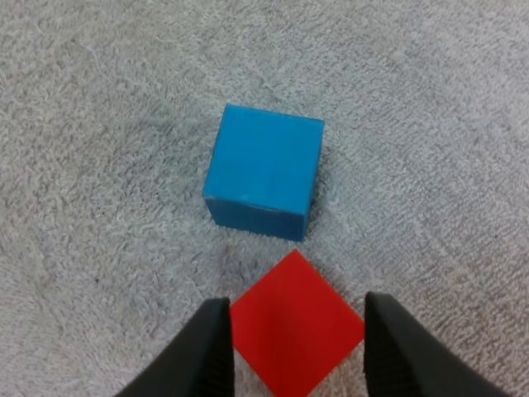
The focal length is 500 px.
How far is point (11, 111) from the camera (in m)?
0.233
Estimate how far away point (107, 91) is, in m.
0.236
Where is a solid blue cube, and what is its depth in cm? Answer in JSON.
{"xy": [263, 167], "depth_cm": 18.1}
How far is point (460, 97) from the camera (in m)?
0.232
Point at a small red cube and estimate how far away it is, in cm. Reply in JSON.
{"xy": [294, 328], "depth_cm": 17.0}
